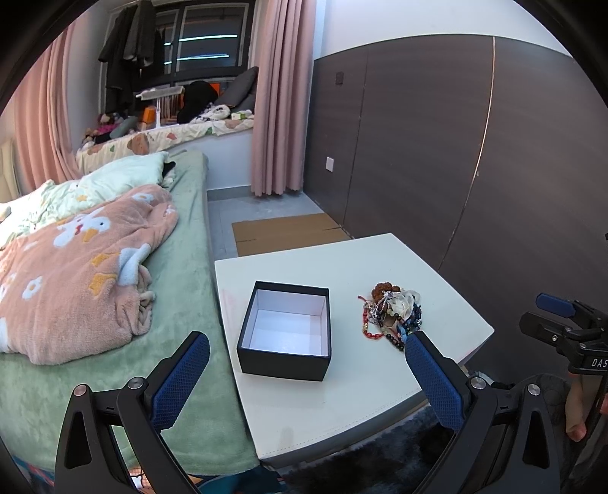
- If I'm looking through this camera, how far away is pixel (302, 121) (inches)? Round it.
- I'd say 60 inches.
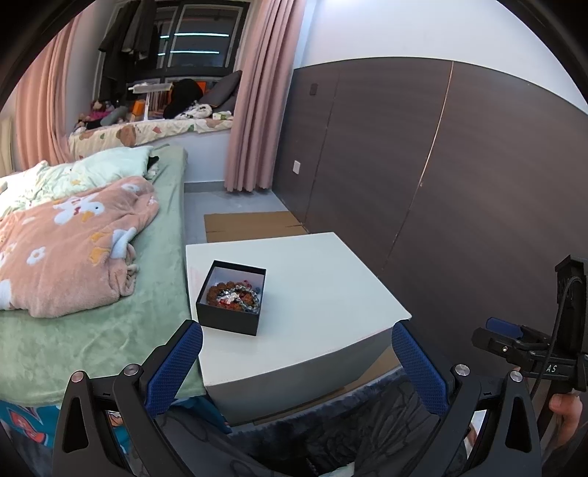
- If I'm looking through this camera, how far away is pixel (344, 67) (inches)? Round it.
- I'd say 38 inches.
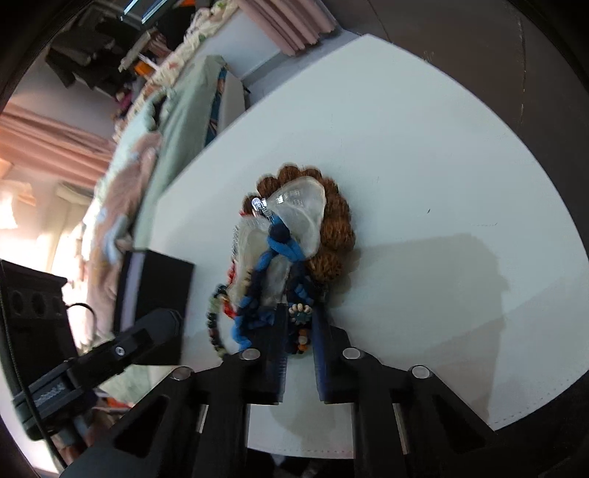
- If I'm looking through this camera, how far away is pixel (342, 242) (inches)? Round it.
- I'd say 4 inches.
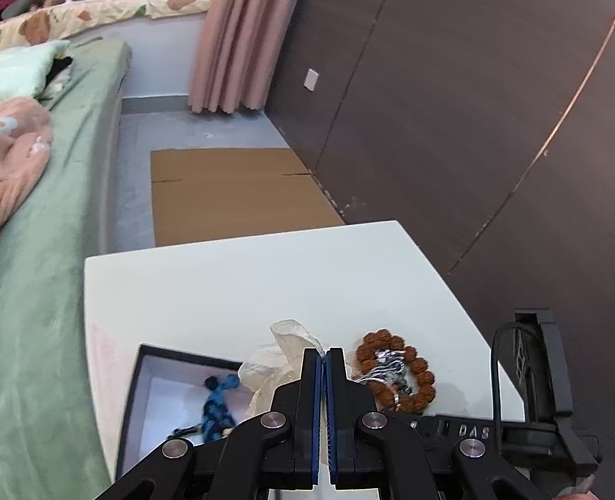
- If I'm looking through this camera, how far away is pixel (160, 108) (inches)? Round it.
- I'd say 57 inches.
